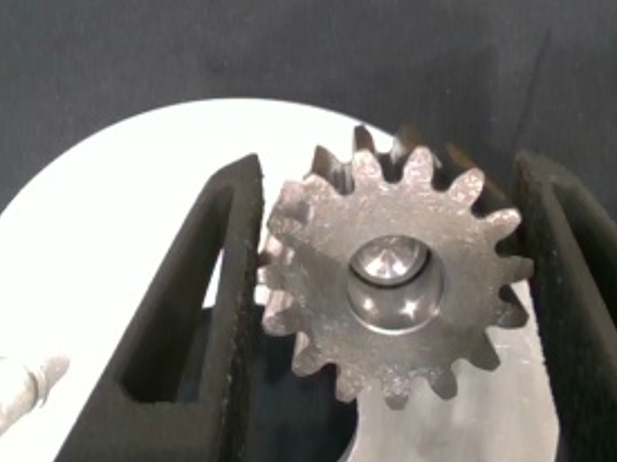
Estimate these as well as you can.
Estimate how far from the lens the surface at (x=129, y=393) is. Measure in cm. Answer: around 8.0 centimetres
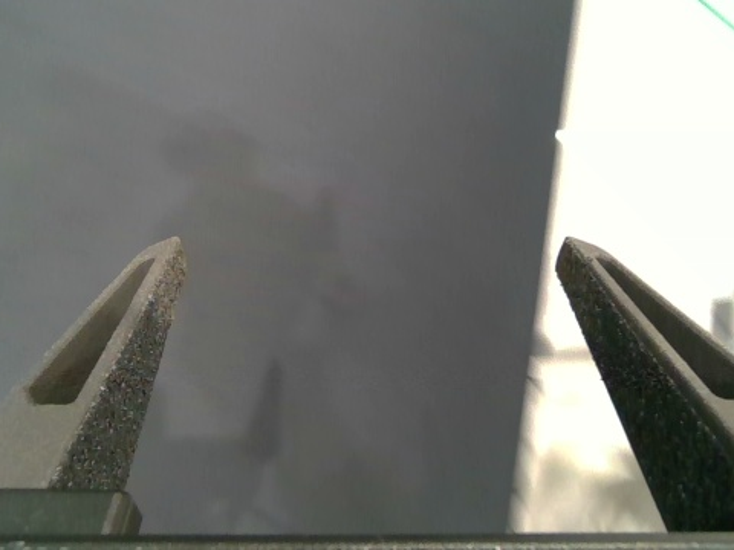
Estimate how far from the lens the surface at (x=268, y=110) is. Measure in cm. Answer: around 38.4 centimetres
